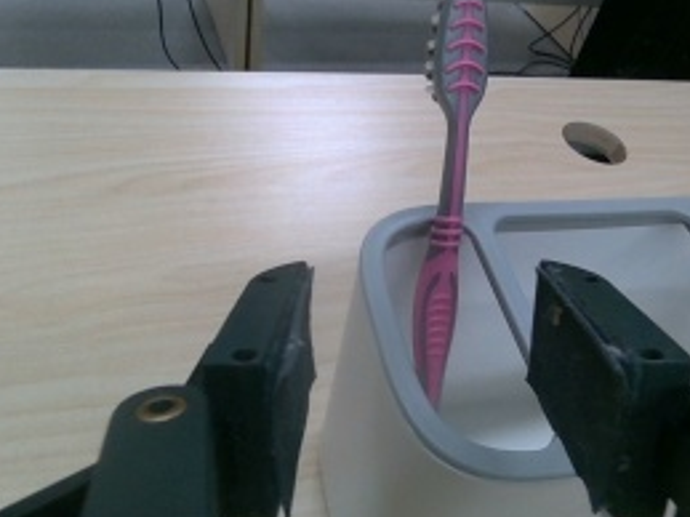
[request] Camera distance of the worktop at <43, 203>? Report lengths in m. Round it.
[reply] 0.29 metres
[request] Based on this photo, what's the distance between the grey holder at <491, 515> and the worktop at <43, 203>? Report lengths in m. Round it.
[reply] 0.25 metres
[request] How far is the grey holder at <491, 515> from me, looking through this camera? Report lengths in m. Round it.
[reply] 0.14 metres
